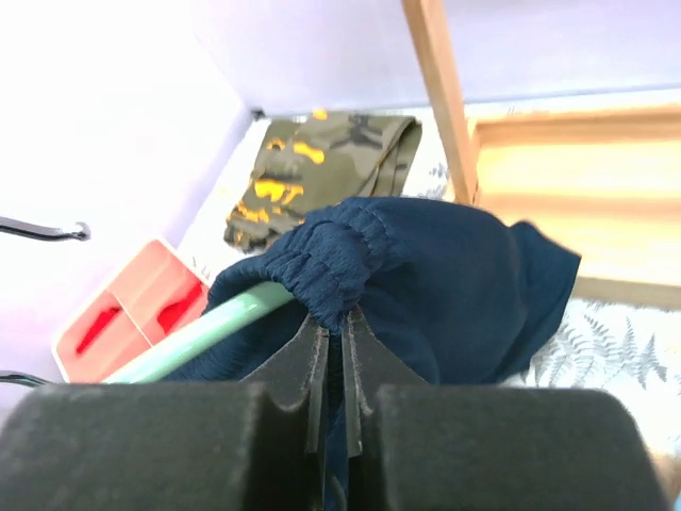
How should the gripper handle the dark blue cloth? Pinch a fold of the fabric firmly and lift it slowly so it doesn't slip or snag.
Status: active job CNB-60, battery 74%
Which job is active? The active job is CNB-60.
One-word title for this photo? Laundry
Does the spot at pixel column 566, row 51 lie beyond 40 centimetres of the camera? Yes
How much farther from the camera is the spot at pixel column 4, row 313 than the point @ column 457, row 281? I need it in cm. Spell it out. Thirty-eight centimetres
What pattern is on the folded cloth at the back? Camouflage with yellow-orange patches
